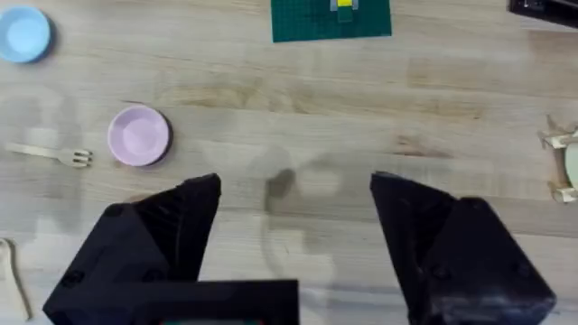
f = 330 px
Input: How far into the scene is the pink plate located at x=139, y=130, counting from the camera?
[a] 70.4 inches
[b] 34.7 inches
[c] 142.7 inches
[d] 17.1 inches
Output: [d]
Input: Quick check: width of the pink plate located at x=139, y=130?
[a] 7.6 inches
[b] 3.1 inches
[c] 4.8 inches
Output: [b]
